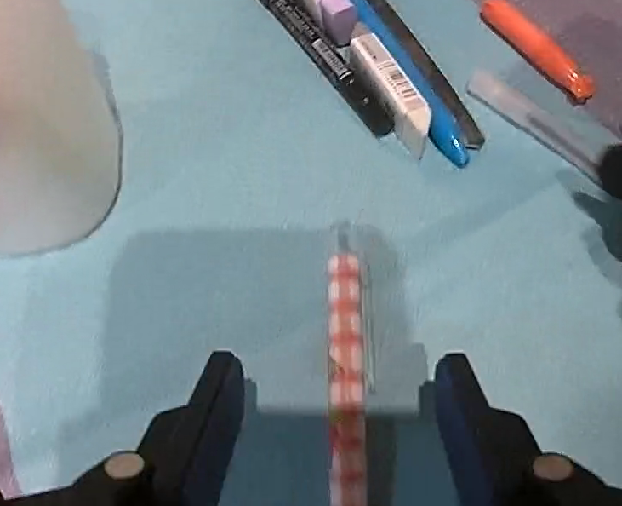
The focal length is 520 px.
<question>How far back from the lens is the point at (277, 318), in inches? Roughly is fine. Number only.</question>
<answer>6</answer>
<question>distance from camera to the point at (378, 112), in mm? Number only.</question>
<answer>189</answer>
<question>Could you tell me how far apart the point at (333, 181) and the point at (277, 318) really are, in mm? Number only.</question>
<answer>54</answer>
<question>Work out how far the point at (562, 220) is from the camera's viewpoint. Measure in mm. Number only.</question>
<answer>172</answer>
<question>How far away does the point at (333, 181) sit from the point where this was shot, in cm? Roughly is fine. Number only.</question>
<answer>18</answer>
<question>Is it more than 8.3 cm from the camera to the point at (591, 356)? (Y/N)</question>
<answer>Y</answer>
